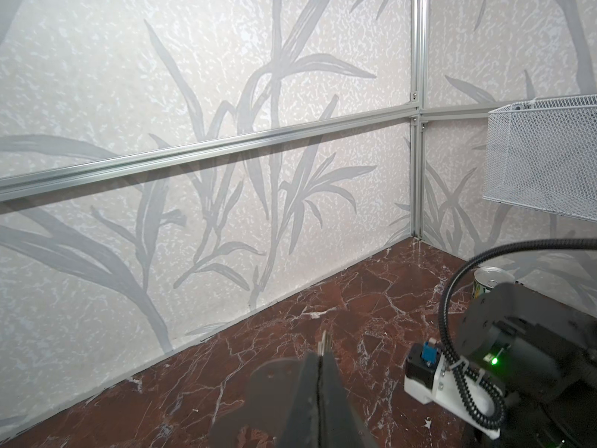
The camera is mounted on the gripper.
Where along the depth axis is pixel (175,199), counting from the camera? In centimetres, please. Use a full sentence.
Measured from the camera, pixel (175,199) is 54.8 centimetres away.
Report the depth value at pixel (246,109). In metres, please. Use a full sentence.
Pixel (246,109) is at a depth of 0.558 metres.
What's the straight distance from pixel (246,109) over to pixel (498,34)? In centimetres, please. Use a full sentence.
The straight-line distance between pixel (246,109) and pixel (498,34) is 58.2 centimetres.
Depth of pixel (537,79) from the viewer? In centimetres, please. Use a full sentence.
From the viewpoint of this photo, pixel (537,79) is 48.1 centimetres away.
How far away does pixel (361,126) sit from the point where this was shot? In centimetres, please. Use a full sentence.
Pixel (361,126) is at a depth of 69.2 centimetres.
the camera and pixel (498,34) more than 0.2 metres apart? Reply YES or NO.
YES
